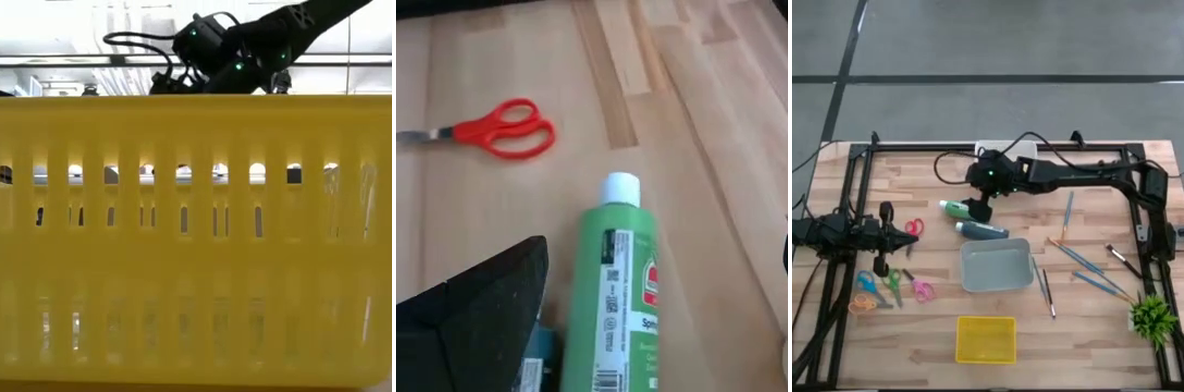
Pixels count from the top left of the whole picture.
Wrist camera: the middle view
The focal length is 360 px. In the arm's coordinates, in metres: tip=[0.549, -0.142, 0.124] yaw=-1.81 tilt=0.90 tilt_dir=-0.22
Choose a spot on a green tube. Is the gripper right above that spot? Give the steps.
Green tube: pixel (614, 296)
Going straight down, the gripper lands at: (664, 333)
Gap right in the image ≈ -0.028 m
Gap up in the image ≈ 0.010 m
Image right, in the arm's axes = (cos(yaw), sin(yaw)) = (cos(-1.81), sin(-1.81)) = (-0.237, -0.972)
Image up, in the arm's axes = (-sin(yaw), cos(yaw)) = (0.972, -0.237)
Move = gap right * image right + gap up * image up = -0.028 * (-0.237, -0.972) + 0.010 * (0.972, -0.237) = (0.016, 0.025) m
Target = tip + move = (0.549, -0.142) + (0.016, 0.025) = (0.565, -0.117) m
Distance to move = sqrt(0.016^2 + 0.025^2) = 0.030 m
Lined up (within 0.02 m)? 0.030 >= 0.02, so no
